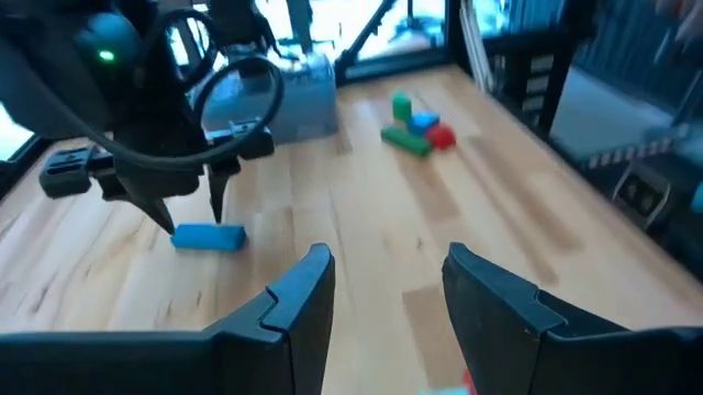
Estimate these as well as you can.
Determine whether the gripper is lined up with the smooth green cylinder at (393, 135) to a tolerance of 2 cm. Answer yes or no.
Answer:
no
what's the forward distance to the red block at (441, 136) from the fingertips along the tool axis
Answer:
approximately 0.361 m
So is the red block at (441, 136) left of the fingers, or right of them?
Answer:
right
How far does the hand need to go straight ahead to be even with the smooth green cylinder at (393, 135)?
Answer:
approximately 0.382 m
